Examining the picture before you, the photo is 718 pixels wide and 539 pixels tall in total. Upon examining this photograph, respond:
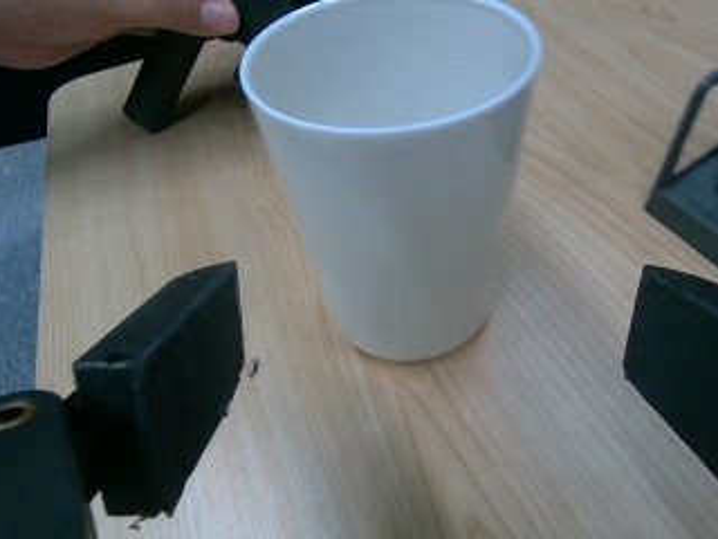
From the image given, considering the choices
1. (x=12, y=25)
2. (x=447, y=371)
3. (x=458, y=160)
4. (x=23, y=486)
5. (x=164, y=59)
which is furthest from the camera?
(x=164, y=59)

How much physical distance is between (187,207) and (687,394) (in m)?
0.229

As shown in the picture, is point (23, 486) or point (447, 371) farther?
point (447, 371)

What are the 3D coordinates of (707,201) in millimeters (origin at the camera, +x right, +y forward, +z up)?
(141, 188, 28)

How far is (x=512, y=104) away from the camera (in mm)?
103

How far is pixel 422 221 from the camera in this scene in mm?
120

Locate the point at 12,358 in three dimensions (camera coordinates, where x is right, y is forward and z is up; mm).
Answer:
(-688, 1003, -177)

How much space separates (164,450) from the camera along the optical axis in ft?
0.225

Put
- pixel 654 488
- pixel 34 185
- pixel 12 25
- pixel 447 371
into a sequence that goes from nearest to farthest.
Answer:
pixel 654 488, pixel 447 371, pixel 12 25, pixel 34 185

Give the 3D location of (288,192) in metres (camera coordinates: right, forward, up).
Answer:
(-0.018, 0.130, 0.020)

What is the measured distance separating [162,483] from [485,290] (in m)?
0.118

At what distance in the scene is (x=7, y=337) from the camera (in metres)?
1.039

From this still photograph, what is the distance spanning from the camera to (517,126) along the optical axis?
4.41 inches

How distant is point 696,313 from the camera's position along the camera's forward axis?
0.074 m

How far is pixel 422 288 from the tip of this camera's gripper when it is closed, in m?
0.031

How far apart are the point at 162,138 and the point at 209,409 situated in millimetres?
252

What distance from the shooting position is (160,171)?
273 millimetres

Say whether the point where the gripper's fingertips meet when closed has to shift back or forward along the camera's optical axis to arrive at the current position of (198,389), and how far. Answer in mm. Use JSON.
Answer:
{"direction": "back", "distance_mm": 34}

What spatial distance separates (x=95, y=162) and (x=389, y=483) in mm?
245

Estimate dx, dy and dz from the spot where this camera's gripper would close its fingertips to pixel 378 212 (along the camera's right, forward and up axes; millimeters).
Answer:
(-10, 5, 20)

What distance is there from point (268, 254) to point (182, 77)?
13.5 centimetres

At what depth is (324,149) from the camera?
104 millimetres

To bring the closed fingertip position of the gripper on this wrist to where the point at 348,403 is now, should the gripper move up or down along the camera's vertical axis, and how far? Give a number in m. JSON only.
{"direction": "down", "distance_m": 0.040}

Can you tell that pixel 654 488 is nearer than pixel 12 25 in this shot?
Yes

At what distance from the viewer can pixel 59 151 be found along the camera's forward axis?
0.299 metres

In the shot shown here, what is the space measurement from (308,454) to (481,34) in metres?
0.139

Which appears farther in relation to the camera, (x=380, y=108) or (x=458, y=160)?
(x=380, y=108)
